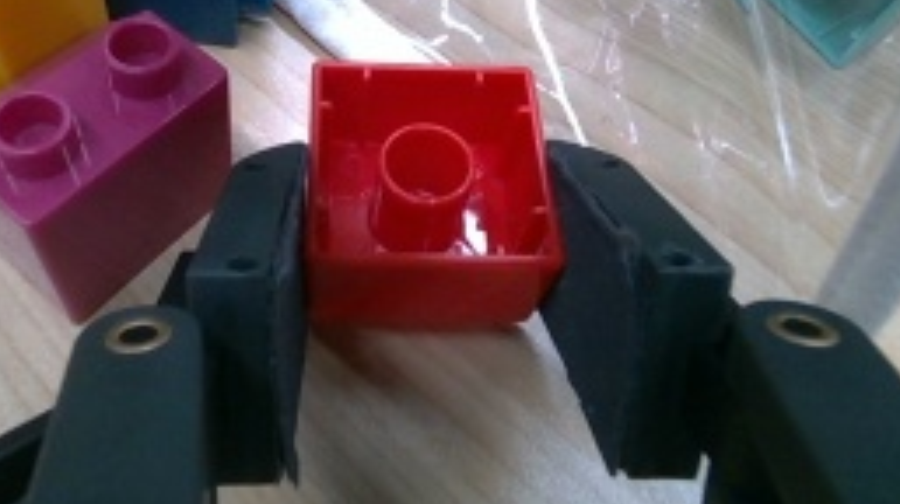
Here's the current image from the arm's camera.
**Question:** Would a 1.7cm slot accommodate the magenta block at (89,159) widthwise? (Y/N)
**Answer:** N.

